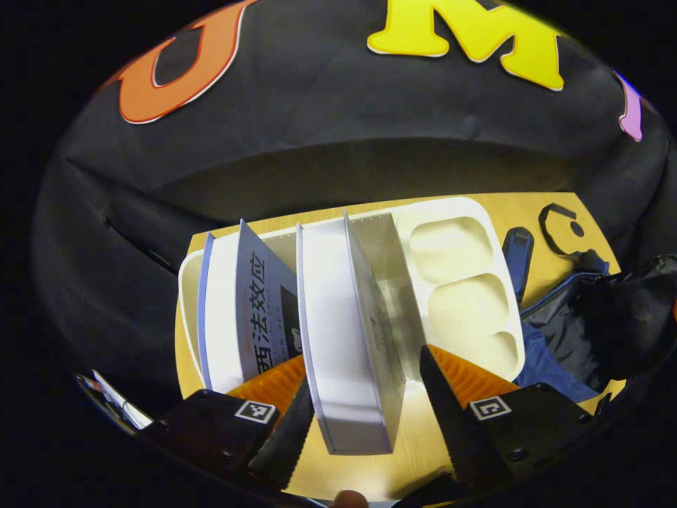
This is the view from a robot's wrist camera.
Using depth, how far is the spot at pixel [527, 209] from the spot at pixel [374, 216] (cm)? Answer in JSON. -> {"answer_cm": 44.0}
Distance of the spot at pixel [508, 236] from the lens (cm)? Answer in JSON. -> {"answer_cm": 34.5}
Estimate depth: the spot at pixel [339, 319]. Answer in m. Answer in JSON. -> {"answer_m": 0.109}
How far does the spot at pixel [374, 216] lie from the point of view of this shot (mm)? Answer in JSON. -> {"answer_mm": 196}
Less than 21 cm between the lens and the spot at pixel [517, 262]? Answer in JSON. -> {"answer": false}
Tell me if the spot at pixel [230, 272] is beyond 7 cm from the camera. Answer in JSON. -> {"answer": true}
